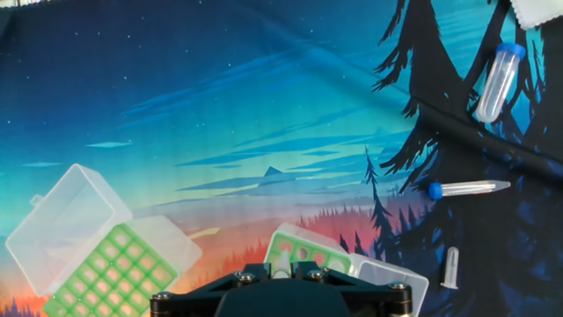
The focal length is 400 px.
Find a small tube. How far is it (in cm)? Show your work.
Position in the image: (511, 52)
Edge pixels: (481, 120), (514, 44)
Span in the image = sqrt((514 - 481)^2 + (120 - 44)^2) = 83 px
Actual span: about 10.6 cm
Depth = focal length * actual span / span in the image = 400 * 10.6 / 83 = 51.1 cm
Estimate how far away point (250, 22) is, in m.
0.558
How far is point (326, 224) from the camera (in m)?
0.545
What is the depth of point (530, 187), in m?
0.536
